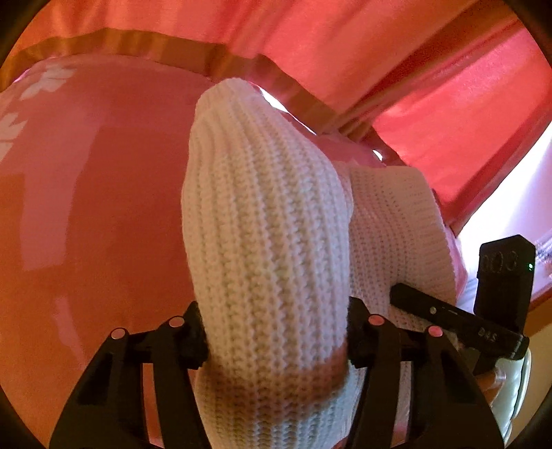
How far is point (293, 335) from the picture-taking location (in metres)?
0.072

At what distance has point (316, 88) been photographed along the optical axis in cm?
33.7

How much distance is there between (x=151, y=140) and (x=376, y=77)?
0.391 metres

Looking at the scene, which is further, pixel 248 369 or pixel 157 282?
pixel 157 282

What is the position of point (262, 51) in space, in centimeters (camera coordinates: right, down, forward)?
(-2.5, -29.9, 27.3)

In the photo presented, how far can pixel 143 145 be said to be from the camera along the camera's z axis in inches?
7.43

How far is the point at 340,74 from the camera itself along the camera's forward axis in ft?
0.995

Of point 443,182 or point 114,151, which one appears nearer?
point 114,151

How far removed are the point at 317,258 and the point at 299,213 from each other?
0.019 m

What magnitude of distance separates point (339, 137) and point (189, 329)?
0.525 metres

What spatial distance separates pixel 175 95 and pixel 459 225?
0.986 m

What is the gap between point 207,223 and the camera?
0.082 meters

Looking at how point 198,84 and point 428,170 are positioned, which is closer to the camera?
point 198,84

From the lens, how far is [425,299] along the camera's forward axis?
12.4cm

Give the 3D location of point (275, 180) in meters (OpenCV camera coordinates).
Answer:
(-0.001, -0.018, 0.083)

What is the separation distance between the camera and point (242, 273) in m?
0.076

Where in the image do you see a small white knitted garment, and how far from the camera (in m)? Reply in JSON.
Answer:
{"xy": [269, 241], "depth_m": 0.078}

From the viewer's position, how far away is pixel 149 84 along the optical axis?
227 mm
